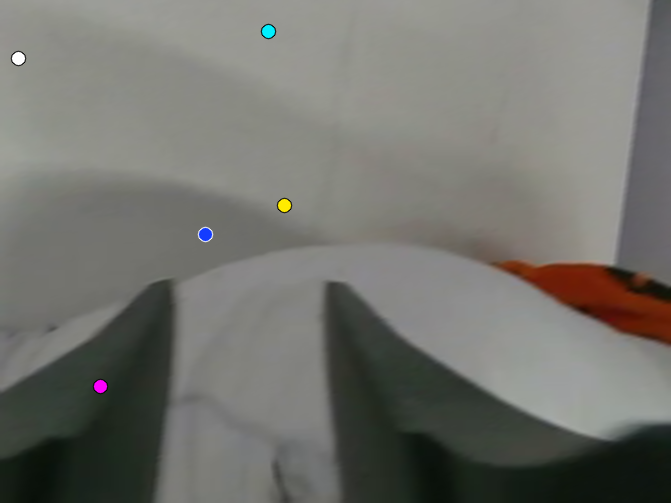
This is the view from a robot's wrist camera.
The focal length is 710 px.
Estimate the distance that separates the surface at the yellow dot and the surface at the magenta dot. 456 millimetres
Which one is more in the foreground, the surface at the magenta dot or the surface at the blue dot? the surface at the magenta dot
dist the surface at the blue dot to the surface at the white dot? 170 millimetres
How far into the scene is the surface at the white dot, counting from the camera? 393 millimetres
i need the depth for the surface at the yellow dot 540 millimetres
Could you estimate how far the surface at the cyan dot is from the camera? 515 millimetres
